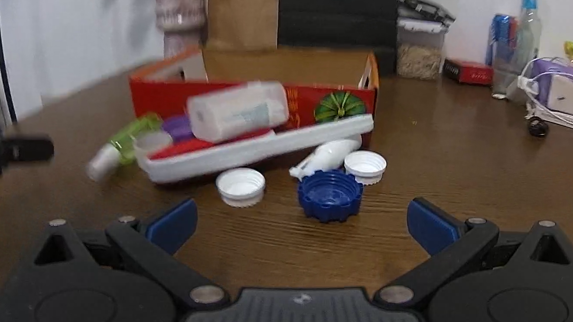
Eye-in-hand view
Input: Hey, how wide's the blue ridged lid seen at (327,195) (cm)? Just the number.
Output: 5.1
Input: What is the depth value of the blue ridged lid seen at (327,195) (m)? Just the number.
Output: 0.259
